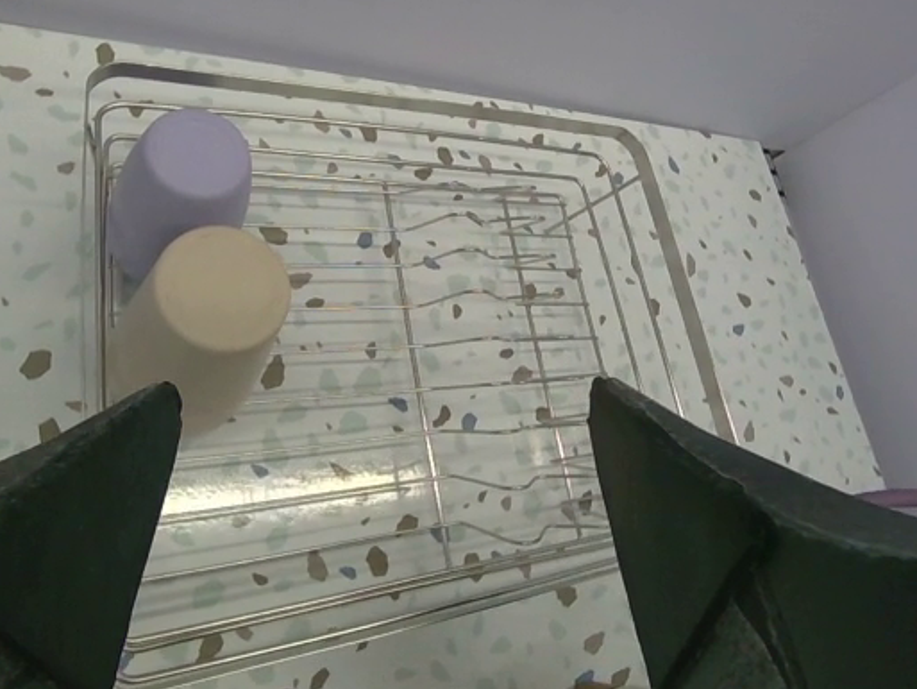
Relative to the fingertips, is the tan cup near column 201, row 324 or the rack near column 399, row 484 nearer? The tan cup
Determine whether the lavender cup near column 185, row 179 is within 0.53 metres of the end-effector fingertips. Yes
